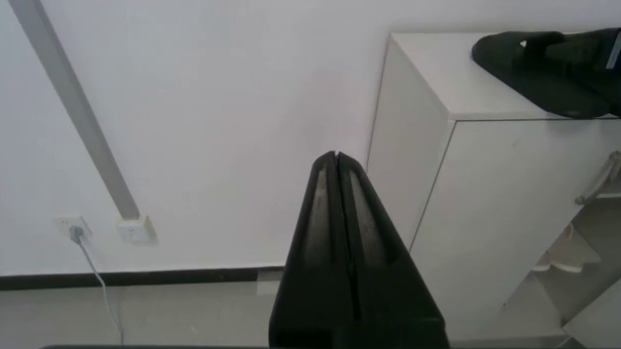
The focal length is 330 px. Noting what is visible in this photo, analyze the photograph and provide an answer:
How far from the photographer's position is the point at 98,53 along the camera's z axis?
59.1 cm

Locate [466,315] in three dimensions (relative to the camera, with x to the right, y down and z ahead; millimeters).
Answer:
(344, 311, 723)

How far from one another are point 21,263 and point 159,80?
0.811 meters

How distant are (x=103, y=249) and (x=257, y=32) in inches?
30.60

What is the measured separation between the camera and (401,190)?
543mm

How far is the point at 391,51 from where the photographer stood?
0.580m

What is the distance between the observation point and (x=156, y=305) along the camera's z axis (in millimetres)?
1016

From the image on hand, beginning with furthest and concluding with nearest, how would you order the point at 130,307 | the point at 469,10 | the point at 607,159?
the point at 130,307 > the point at 469,10 > the point at 607,159

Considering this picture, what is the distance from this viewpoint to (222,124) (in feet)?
2.288

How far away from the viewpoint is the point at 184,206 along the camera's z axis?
2.780 ft

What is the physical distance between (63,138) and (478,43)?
2.679ft

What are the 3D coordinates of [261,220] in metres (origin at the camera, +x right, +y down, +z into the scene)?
(-0.134, 0.125, 0.901)

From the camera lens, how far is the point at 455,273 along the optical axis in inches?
23.09

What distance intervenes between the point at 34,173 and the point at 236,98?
524 millimetres

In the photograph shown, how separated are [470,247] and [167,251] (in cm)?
81.3

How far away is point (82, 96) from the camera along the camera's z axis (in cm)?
63.6

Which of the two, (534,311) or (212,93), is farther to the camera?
(534,311)

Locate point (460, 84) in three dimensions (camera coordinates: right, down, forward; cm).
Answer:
(19.1, -11.5, 42.1)

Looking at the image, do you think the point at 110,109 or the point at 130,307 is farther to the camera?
the point at 130,307

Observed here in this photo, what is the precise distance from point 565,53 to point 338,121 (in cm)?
39.3

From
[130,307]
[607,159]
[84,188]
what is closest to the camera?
[607,159]

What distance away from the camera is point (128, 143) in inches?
28.10

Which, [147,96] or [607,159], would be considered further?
[147,96]
